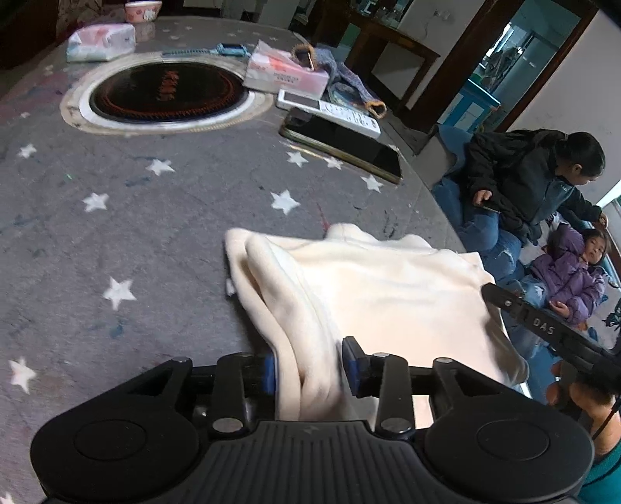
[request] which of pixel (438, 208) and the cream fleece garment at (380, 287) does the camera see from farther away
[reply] It's pixel (438, 208).
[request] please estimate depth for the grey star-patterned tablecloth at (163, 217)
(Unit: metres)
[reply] Roughly 0.196 metres from the viewpoint.
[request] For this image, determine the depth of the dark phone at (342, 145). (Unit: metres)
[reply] I'd say 0.322 metres.
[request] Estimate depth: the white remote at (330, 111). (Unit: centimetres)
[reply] The depth is 35.5 centimetres.
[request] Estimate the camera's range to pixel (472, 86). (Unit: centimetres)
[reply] Roughly 212.8 centimetres.
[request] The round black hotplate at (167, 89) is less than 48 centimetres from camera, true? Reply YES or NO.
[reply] YES
